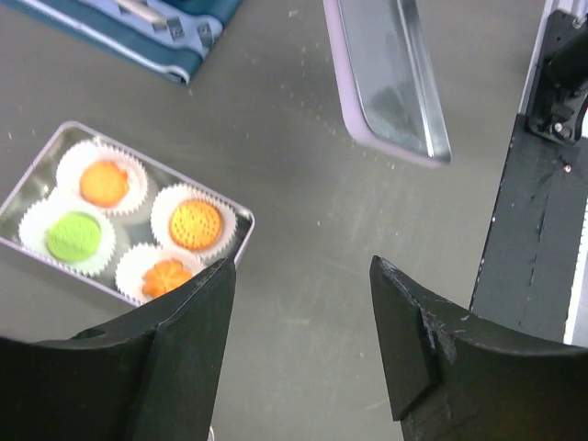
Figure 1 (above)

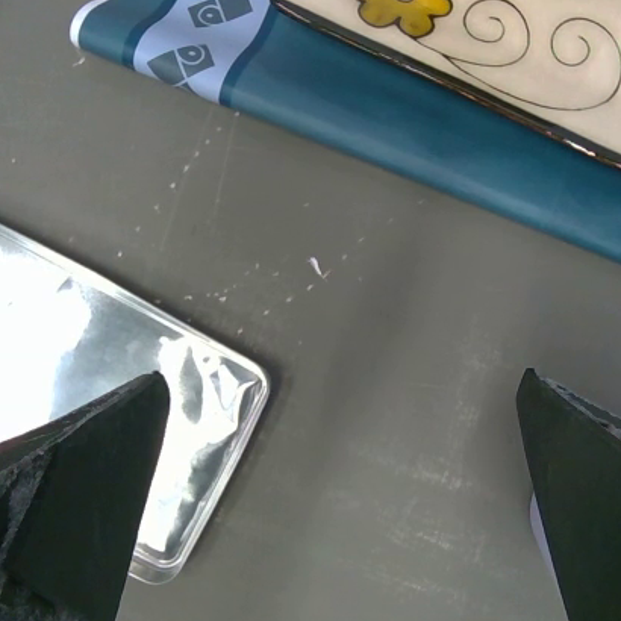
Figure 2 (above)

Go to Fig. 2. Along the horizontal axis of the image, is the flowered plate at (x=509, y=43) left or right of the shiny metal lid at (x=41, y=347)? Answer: right
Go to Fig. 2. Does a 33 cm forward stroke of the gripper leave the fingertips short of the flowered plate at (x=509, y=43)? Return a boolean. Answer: False
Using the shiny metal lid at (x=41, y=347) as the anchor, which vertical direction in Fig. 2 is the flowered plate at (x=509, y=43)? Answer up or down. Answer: up
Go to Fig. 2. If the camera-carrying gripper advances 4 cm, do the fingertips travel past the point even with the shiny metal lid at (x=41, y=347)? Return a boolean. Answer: False
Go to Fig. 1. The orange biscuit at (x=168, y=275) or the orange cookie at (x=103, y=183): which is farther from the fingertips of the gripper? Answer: orange cookie
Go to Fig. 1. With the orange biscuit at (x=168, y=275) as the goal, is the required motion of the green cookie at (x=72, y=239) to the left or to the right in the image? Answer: right
